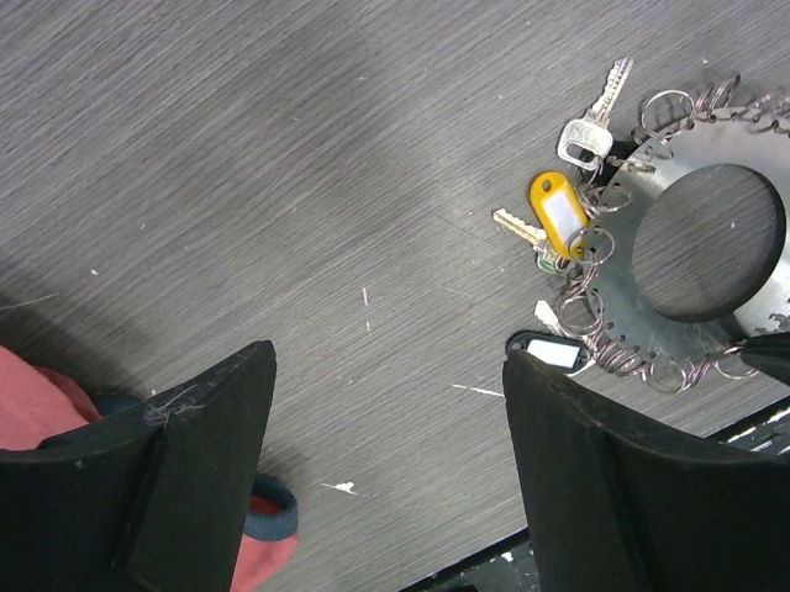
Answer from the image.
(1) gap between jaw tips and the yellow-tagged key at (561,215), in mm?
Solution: about 142 mm
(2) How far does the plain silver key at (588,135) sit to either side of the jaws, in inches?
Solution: right 3.8 in
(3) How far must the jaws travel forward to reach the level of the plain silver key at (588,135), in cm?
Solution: about 12.9 cm
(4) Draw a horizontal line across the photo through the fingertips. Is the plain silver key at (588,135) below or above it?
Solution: above
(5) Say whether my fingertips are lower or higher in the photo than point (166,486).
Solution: higher
